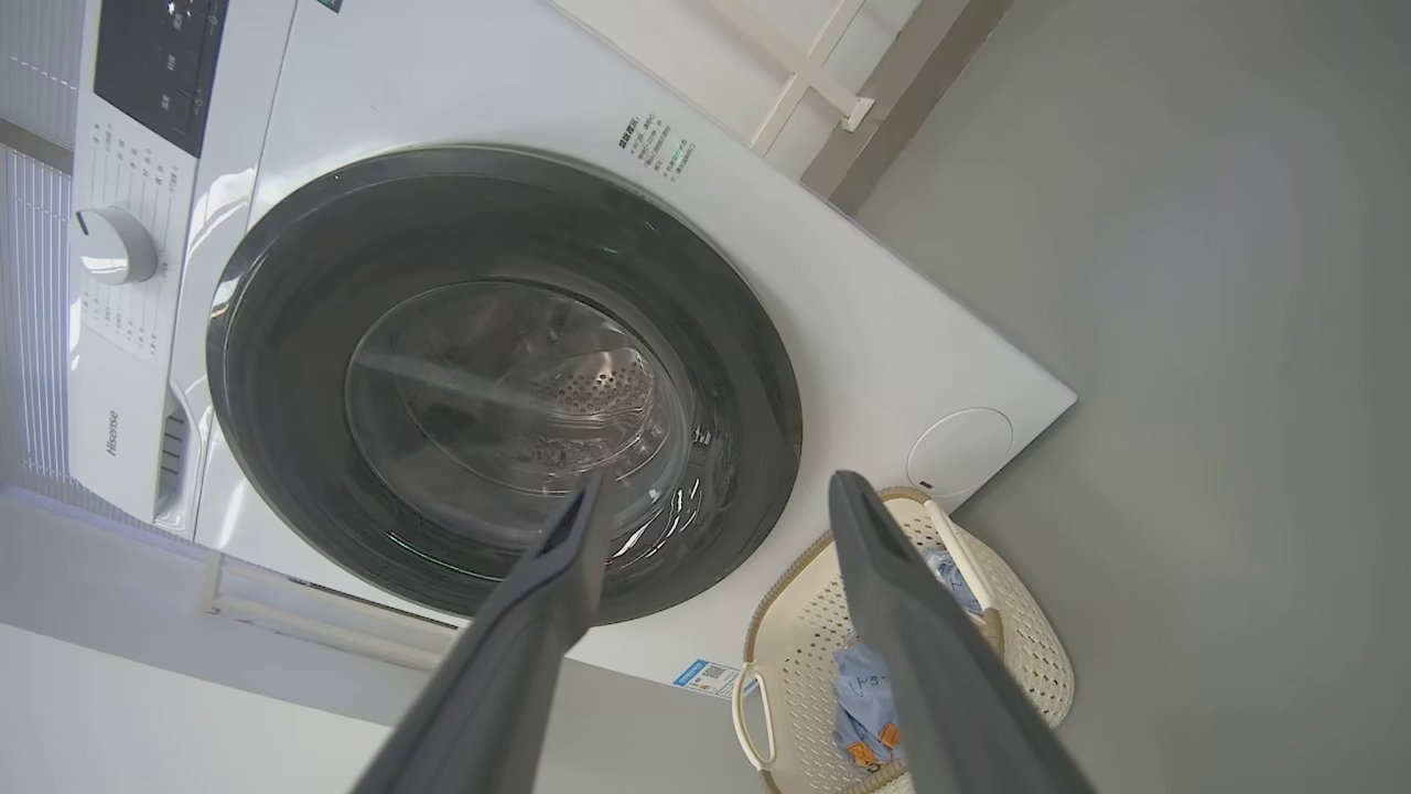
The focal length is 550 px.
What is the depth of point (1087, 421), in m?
0.505
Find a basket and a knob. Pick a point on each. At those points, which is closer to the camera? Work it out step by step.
Basket: at (800, 624), depth ~ 60.3 cm
Knob: at (115, 249), depth ~ 35.8 cm
Comparison: 35.8 < 60.3
Closer: knob
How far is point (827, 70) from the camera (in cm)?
104.7
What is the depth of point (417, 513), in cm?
51.8
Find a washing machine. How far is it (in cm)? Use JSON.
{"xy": [458, 285], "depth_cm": 38.4}
